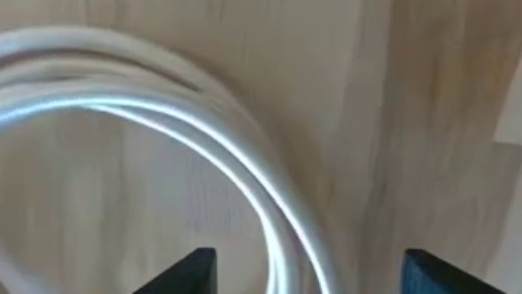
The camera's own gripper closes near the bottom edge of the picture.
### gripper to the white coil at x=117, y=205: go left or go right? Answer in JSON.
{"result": "left"}

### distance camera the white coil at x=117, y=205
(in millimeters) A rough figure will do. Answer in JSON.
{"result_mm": 175}

